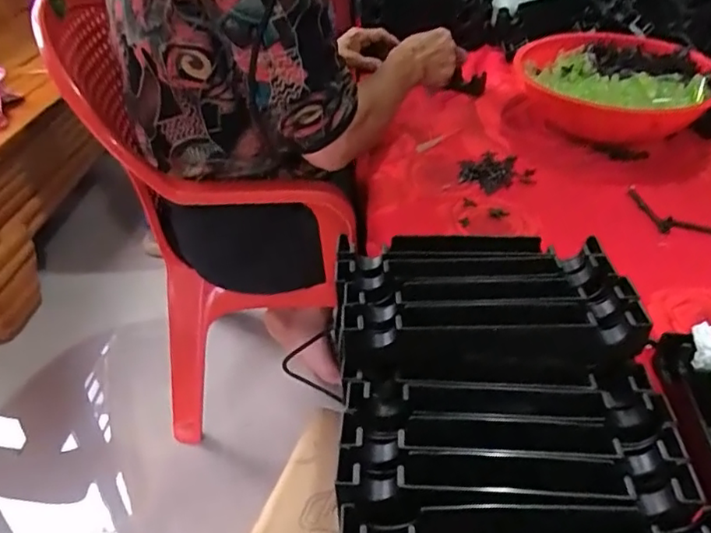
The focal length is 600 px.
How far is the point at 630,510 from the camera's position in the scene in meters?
0.32

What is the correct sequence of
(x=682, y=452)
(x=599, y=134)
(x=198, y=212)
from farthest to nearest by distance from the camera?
(x=599, y=134) > (x=198, y=212) > (x=682, y=452)

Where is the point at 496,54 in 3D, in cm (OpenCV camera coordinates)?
(25.8, -38.8, 108.8)

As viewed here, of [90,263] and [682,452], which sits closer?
[682,452]

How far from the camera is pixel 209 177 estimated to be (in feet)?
2.33

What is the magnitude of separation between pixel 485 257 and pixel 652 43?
2.147ft

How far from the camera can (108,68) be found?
86.9 centimetres

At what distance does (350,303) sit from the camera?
0.41 m

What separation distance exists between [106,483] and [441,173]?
1280 mm

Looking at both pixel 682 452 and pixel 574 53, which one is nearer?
pixel 682 452

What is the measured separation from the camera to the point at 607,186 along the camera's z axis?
71.7 centimetres

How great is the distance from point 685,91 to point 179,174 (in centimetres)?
64.9

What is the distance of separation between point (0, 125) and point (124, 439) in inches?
29.86

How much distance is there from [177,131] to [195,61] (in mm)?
108

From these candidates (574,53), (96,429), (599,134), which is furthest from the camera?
(96,429)

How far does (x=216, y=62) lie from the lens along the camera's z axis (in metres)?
0.64

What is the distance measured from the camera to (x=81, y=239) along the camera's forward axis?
1521mm

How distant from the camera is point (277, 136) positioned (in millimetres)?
708

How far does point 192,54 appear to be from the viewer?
614 mm

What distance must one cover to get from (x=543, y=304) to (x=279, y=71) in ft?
1.24

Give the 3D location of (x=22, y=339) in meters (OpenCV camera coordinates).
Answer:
(-0.728, 0.160, 1.308)

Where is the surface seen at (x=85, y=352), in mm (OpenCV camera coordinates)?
(-590, 188, 1306)

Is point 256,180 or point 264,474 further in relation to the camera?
point 264,474
